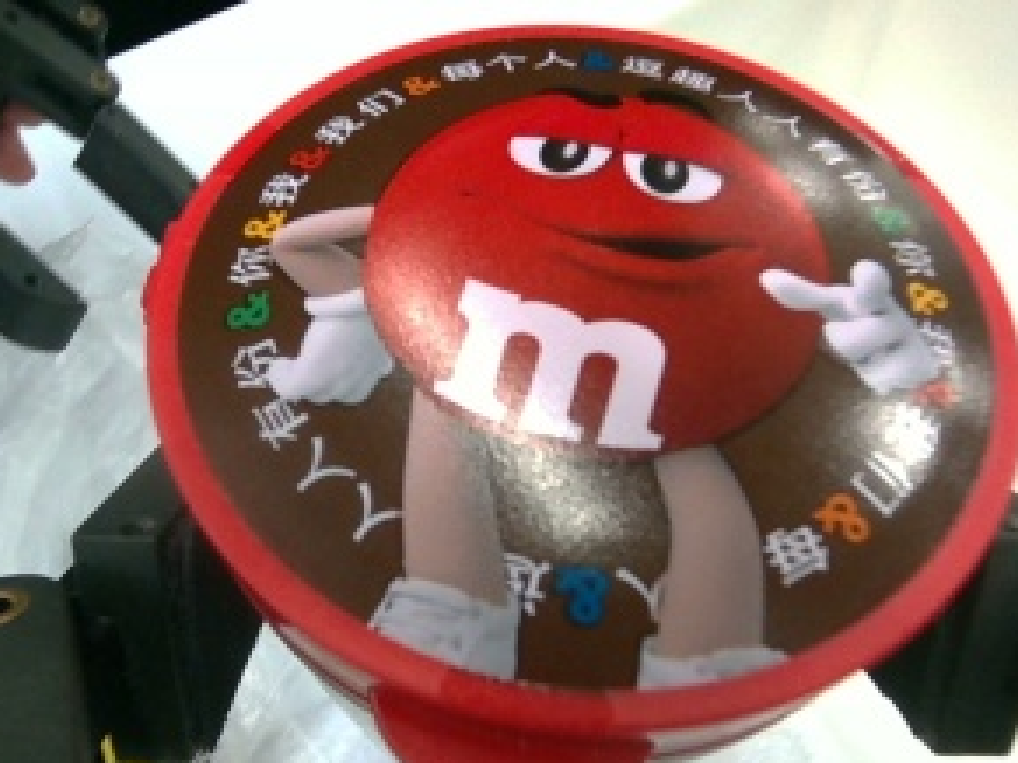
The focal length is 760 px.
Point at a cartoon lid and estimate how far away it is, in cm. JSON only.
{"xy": [582, 358], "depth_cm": 6.9}
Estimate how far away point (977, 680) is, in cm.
7.4
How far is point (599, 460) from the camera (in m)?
0.064
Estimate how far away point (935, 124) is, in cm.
30.6
